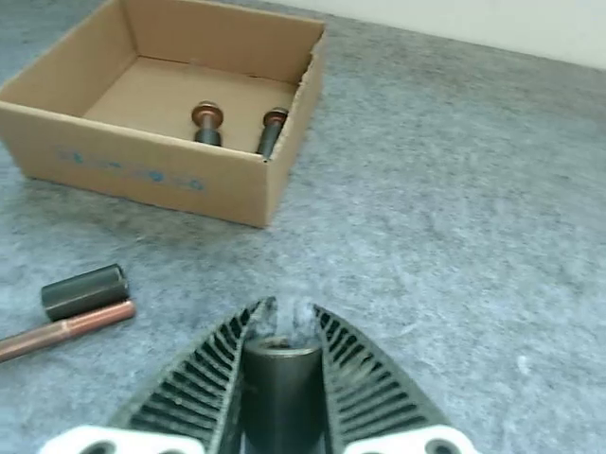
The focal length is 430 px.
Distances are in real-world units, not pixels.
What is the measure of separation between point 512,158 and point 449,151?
0.140ft

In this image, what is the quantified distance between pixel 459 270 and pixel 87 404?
0.607 feet

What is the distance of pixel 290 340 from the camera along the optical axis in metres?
0.103

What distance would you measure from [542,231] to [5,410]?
27.9 cm

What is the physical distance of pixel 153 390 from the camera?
0.275 ft

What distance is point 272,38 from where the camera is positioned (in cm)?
30.3

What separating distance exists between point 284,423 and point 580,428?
0.151 metres

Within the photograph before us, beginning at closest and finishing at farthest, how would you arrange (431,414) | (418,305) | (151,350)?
(431,414), (151,350), (418,305)

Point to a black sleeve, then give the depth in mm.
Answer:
(281, 388), 96 mm

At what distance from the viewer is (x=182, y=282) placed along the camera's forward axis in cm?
21.5

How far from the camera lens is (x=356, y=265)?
227 millimetres

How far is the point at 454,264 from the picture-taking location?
0.231 metres

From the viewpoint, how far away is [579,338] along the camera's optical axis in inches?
8.12

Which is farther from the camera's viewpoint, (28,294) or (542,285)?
(542,285)

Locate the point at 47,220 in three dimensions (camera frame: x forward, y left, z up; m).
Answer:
(0.234, 0.145, 0.003)

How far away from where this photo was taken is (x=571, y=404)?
0.610ft

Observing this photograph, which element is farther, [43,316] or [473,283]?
[473,283]

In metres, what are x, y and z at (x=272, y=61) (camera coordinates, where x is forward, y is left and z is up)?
(0.316, 0.031, 0.122)
